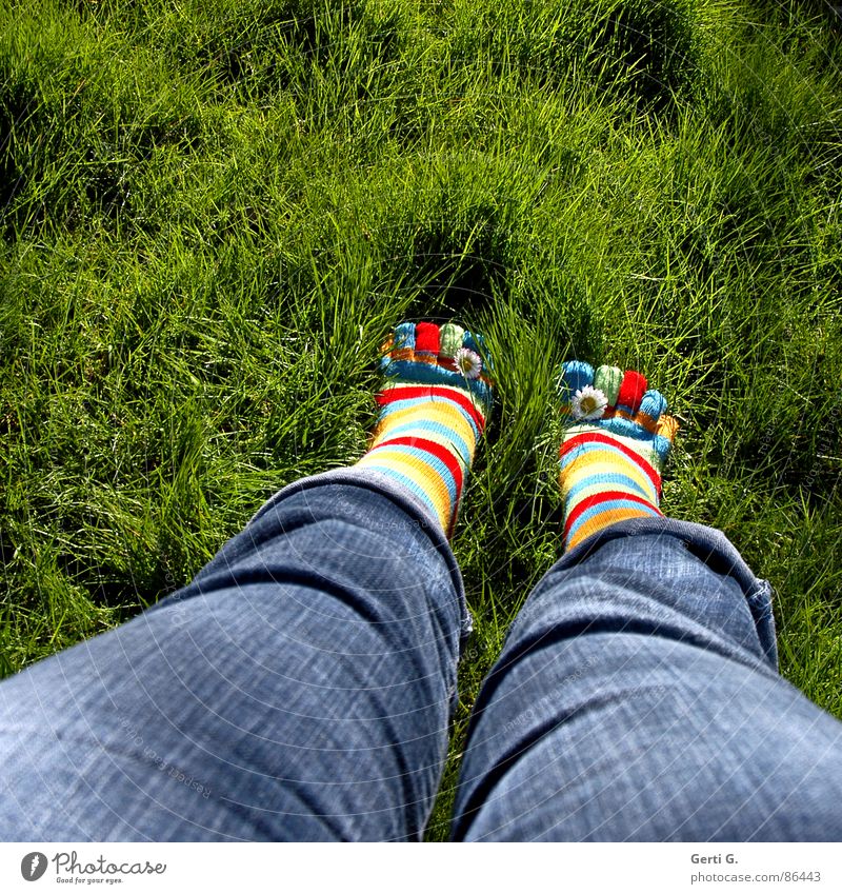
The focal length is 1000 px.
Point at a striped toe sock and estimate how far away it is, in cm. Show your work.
Location: (429, 416)
Opposite edges: (436, 325), (446, 534)
Size in pixels = √((446 − 436)² + (534 − 325)²) = 209 px
Real size ≈ 17.0 cm
Depth = focal length × real size / size in pixels = 1000 × 17.0 / 209 = 81.3 cm
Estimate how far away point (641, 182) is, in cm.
82.8
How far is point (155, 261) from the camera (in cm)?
80.2
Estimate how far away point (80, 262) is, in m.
0.807
